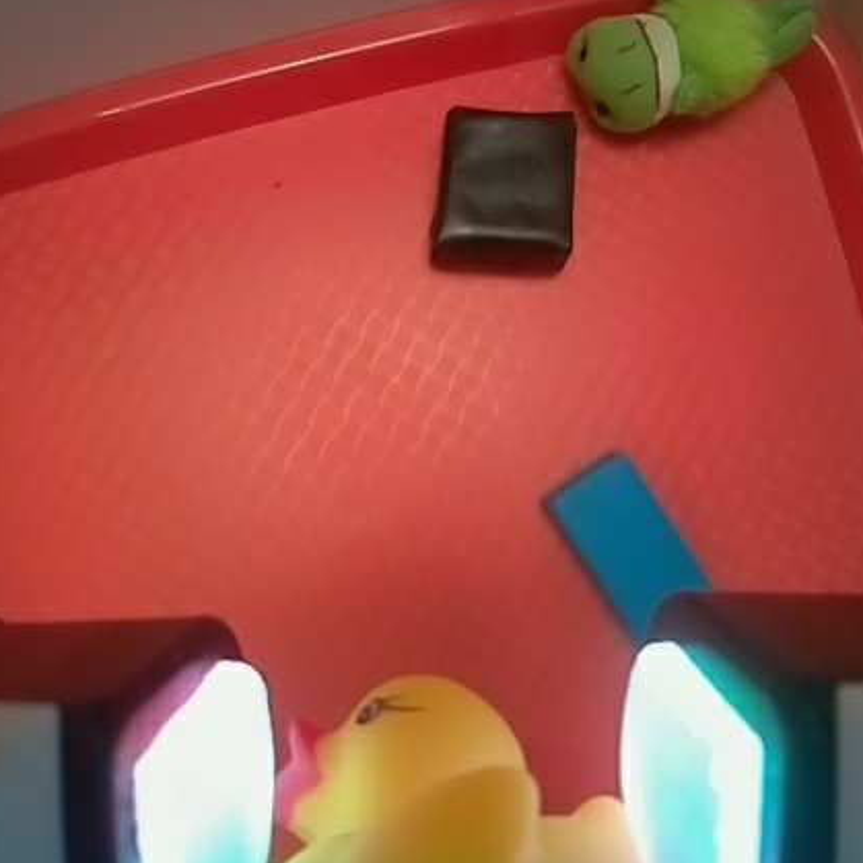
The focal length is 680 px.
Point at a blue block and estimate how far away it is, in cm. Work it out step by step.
Position in the image: (616, 526)
Endpoints: (591, 571), (670, 519)
Size in the image = sqrt((670 - 591)**2 + (571 - 519)**2) = 95 px
True size ~ 3.0 cm
Depth = focal length * true size / size in the image = 680 * 3.0 / 95 = 21.5 cm
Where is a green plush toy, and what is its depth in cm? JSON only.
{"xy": [680, 58], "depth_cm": 20.2}
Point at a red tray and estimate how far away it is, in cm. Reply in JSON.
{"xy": [134, 355], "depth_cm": 22.7}
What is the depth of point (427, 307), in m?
0.230
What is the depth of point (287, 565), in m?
0.226
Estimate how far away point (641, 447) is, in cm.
23.0
